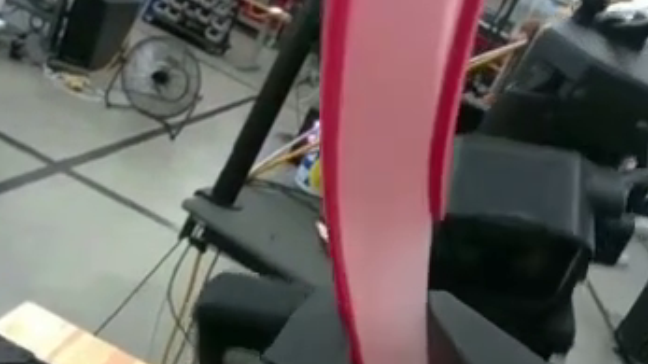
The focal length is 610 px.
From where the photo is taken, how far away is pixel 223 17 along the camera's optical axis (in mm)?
5207

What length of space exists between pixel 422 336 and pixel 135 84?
429.9 centimetres

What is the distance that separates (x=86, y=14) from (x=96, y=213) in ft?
6.098

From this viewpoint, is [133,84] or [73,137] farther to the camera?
[133,84]

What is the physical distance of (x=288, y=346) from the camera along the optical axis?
0.080 metres

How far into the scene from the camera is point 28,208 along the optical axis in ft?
8.636

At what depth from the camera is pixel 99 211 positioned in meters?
2.845

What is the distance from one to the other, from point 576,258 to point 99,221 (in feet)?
9.282

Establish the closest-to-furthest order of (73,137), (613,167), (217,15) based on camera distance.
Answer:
(613,167) < (73,137) < (217,15)

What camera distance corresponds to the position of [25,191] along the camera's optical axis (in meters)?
2.733

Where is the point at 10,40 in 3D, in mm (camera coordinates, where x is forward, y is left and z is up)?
(3936, 1998, 903)

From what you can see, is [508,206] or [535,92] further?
[535,92]

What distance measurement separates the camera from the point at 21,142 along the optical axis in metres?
3.081

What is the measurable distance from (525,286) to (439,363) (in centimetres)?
11.6

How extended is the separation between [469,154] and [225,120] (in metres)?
4.626

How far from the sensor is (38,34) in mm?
4106

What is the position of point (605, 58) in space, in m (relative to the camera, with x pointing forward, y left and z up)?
(0.215, -0.101, 0.044)

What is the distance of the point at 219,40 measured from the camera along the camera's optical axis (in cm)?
524.4

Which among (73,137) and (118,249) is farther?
(73,137)

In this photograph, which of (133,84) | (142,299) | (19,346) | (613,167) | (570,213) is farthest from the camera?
(133,84)

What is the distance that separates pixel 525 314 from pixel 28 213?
2.734 metres

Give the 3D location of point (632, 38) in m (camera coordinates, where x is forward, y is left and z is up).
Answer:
(0.232, -0.119, 0.055)

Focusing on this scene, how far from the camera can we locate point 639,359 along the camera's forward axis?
3.781 meters
